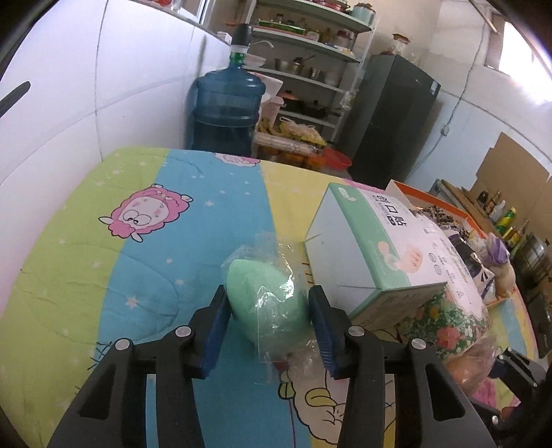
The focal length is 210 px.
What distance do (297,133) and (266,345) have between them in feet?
4.235

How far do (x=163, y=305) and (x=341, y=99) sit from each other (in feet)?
6.231

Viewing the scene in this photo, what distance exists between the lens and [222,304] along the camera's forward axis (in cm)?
9.6

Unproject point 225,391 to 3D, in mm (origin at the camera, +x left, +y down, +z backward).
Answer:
(25, 86, -93)

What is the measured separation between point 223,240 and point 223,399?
0.390ft

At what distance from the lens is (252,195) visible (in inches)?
8.72

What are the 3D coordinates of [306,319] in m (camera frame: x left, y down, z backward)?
(-0.017, 0.042, -0.101)

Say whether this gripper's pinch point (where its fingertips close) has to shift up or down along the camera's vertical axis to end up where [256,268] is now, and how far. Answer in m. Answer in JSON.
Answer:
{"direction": "up", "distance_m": 0.019}

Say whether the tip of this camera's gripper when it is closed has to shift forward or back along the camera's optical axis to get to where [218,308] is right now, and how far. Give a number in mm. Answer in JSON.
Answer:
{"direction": "back", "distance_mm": 38}

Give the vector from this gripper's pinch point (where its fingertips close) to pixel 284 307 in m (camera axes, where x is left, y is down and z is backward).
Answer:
(-0.006, -0.001, 0.035)

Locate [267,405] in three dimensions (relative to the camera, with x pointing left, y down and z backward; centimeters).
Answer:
(0.2, 9.5, -9.1)

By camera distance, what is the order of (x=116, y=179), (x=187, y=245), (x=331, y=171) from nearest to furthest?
(x=187, y=245) < (x=116, y=179) < (x=331, y=171)

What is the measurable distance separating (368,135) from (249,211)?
1804mm

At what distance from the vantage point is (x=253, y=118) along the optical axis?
29.29 inches

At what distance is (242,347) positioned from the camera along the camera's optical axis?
0.114m

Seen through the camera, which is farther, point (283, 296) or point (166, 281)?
point (166, 281)

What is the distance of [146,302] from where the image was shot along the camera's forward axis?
0.117m

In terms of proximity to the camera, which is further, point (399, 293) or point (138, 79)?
point (138, 79)

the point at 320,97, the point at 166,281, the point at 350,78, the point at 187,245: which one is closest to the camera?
the point at 166,281

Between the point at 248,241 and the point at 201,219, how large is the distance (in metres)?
0.048

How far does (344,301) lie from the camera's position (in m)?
0.113

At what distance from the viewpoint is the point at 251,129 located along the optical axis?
0.781 meters

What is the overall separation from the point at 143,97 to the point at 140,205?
1.026ft

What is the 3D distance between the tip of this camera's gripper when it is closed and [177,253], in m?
0.077

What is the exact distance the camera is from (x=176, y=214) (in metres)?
0.178

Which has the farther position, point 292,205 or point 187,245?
point 292,205

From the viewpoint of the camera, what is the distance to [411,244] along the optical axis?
0.366 ft
